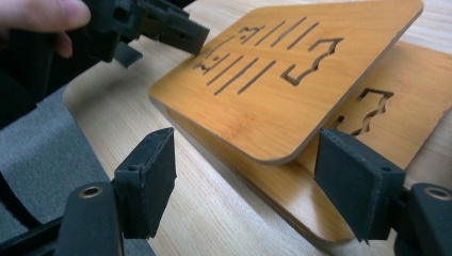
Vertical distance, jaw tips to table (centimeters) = 2.5
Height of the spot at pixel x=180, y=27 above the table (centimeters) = 3.4
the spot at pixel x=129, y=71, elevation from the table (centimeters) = 0.0
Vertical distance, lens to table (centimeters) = 12.2
